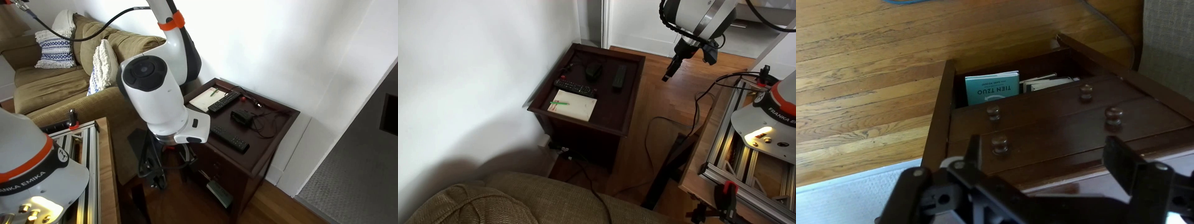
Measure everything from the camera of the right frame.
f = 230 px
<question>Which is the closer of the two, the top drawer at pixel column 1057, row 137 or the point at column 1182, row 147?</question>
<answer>The point at column 1182, row 147</answer>
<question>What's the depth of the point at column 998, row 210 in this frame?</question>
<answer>About 83 mm</answer>
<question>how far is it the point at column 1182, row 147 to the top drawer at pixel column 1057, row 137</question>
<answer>About 157 mm</answer>
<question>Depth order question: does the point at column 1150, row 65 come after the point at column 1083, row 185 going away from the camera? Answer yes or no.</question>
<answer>Yes</answer>
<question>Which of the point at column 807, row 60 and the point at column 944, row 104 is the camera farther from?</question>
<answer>The point at column 807, row 60</answer>
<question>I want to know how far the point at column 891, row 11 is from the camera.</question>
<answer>About 774 mm</answer>
